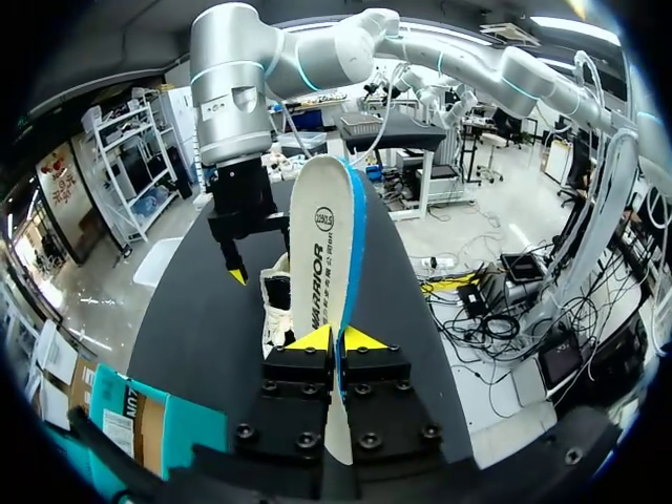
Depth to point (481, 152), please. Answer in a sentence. Seen from the camera, point (481, 152) lies at a depth of 279.1 centimetres.
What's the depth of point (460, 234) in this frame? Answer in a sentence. Relative to the camera, point (460, 234) sits at a depth of 159.8 centimetres.
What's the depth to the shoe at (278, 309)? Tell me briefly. The camera depth at the shoe at (278, 309) is 31.6 centimetres.
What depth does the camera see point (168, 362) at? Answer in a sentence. From the viewpoint of this photo, point (168, 362) is 32.0 centimetres away.
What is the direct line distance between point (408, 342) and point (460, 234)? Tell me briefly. Between point (408, 342) and point (460, 234), the distance is 155.7 centimetres.
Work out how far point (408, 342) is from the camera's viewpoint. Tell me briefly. The z-distance from the camera to point (408, 342) is 33.1 centimetres.
